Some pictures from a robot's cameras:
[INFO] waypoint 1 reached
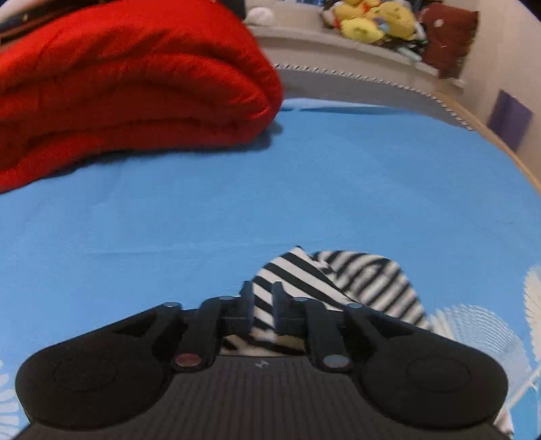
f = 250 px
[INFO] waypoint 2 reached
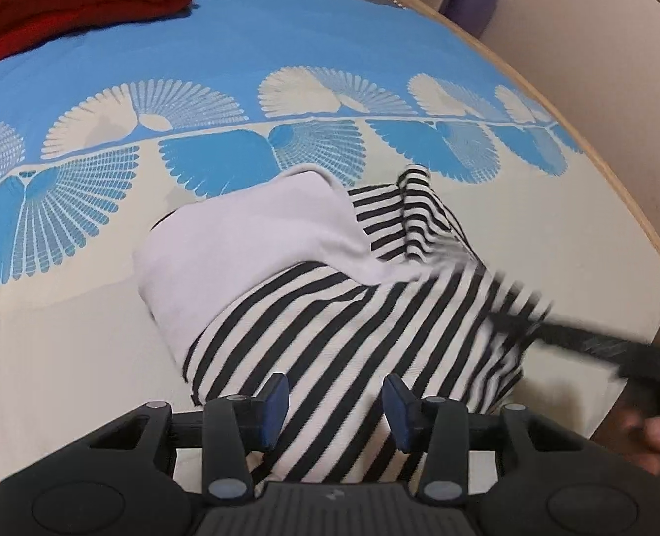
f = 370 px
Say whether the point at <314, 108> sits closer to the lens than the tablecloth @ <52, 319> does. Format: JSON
{"estimate": false}
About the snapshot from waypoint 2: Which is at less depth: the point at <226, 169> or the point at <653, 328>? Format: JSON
{"estimate": "point at <226, 169>"}
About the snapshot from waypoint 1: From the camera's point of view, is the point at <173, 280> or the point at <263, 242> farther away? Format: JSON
{"estimate": "point at <263, 242>"}
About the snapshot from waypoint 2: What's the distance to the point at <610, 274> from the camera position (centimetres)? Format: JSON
{"estimate_cm": 55.9}
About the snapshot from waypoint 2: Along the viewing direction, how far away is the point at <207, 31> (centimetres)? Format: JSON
{"estimate_cm": 60.2}
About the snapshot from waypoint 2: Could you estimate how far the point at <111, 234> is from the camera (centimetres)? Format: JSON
{"estimate_cm": 31.2}
